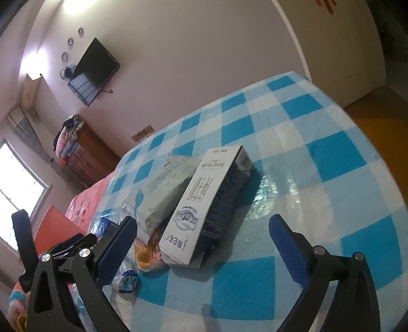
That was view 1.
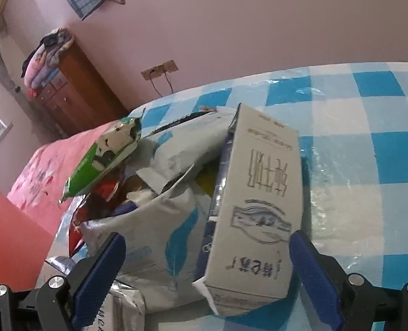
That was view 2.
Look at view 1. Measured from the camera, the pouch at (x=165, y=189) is 211 mm away.
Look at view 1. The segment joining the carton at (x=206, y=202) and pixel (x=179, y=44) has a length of 1342 mm.
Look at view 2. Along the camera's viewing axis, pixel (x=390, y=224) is 117 mm out.
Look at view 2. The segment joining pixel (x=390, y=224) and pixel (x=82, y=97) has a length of 2135 mm.
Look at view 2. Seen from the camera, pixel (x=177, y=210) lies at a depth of 156 mm.
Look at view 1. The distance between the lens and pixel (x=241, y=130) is 253 mm.
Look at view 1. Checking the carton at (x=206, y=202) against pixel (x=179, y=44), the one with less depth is the carton at (x=206, y=202).
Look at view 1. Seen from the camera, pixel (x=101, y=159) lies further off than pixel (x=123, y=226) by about 1787 mm.
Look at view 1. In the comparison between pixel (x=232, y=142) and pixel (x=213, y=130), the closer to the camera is pixel (x=232, y=142).
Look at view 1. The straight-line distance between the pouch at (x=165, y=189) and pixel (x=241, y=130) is 146 mm.
